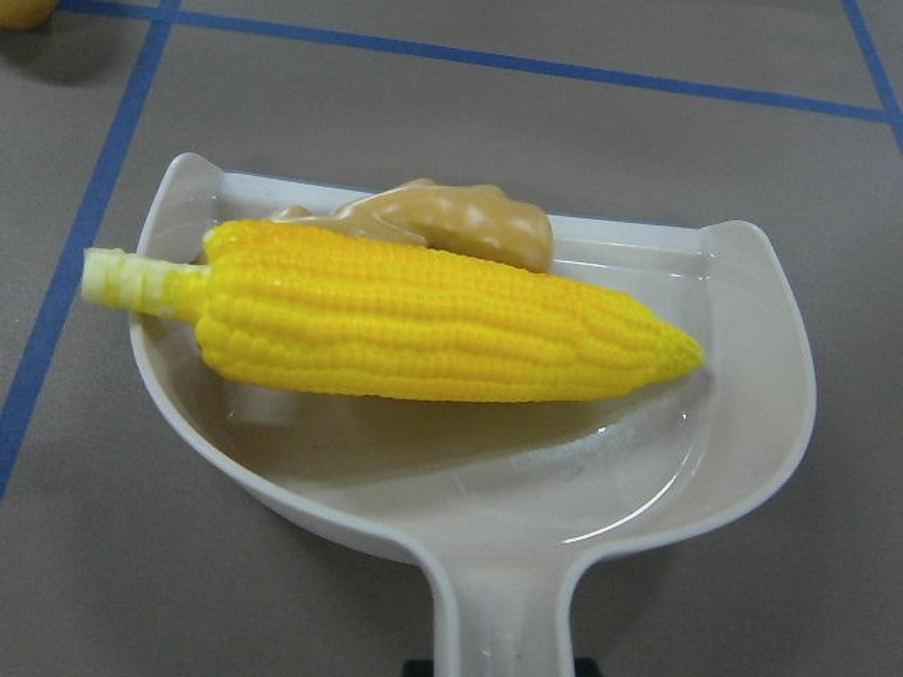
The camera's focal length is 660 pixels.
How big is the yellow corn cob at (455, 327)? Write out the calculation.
Physical size ≈ 21.0 cm
Edges: (82, 282), (701, 357)
Size in pixels = √((701 − 82)² + (357 − 282)²) = 624 px
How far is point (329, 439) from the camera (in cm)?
23.2
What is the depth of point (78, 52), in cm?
30.6
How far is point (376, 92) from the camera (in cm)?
31.9
